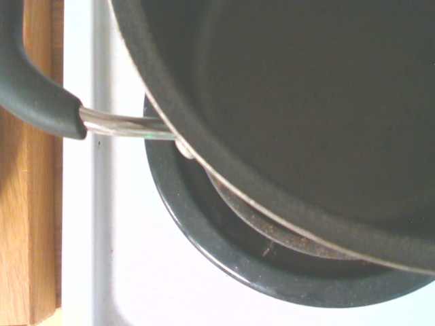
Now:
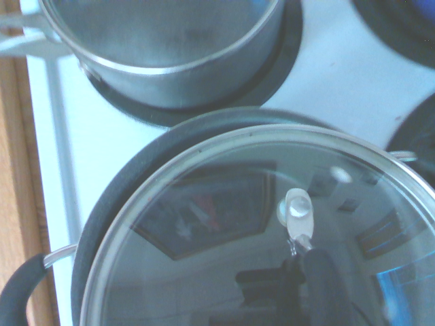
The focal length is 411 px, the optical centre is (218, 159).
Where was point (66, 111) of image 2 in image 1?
out of view
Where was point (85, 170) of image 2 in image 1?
out of view
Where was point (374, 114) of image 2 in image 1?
out of view
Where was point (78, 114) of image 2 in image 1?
out of view
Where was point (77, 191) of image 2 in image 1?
out of view
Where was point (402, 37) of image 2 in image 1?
out of view
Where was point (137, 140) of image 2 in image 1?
out of view
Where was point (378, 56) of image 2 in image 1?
out of view
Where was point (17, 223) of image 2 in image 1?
out of view
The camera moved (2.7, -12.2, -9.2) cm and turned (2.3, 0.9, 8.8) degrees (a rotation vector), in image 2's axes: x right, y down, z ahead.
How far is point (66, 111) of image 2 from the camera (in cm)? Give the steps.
Match in image 1: out of view, so can't triangulate
Estimated depth ~ 31.9 cm
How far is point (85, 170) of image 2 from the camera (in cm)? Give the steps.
Match in image 1: out of view, so can't triangulate
Estimated depth ~ 31.4 cm
